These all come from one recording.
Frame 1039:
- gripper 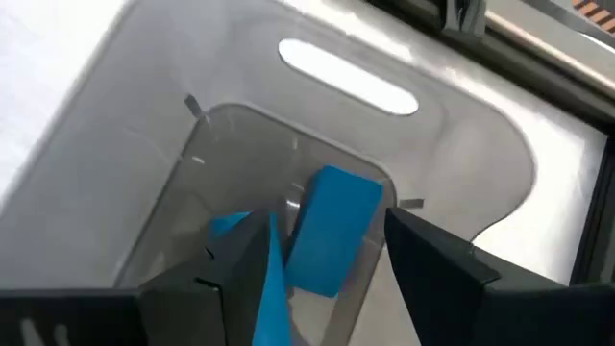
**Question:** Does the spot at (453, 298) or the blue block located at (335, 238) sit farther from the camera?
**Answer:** It would be the blue block located at (335, 238).

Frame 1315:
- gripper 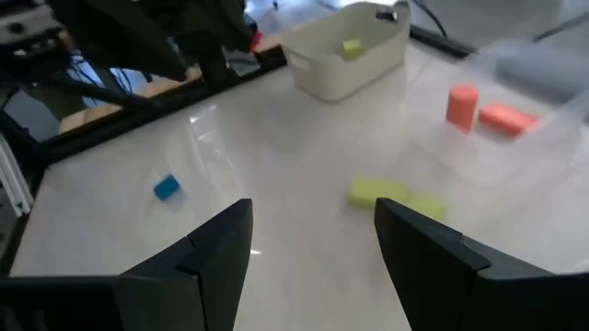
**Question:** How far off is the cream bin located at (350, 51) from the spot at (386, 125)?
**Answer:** 182mm or so.

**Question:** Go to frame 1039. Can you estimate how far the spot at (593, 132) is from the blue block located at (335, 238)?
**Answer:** Roughly 205mm.

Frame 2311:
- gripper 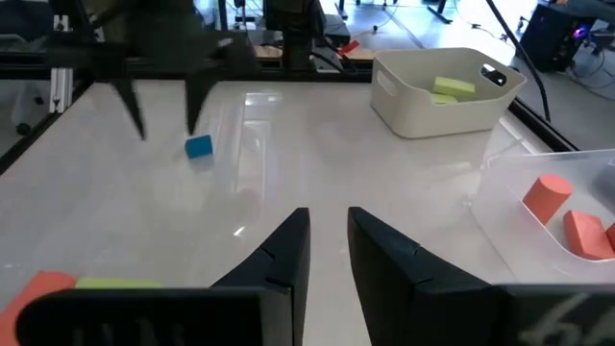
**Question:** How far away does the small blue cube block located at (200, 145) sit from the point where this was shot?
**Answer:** 390mm.

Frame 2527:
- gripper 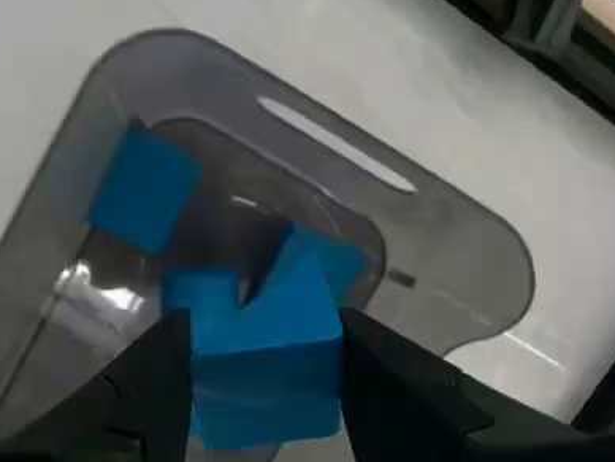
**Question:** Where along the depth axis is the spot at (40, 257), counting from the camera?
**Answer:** About 208mm.

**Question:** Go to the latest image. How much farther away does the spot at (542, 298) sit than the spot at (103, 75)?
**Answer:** Around 52mm, I think.

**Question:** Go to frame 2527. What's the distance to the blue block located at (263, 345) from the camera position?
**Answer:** It's 96mm away.

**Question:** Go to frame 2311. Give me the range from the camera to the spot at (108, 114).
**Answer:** 462mm.

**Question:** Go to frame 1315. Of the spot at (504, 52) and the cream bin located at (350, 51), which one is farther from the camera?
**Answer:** The farther one is the cream bin located at (350, 51).

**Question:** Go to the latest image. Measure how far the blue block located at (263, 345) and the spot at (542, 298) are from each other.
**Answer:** Just about 203mm.

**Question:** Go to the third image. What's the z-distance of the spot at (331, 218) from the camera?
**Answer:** I'd estimate 332mm.

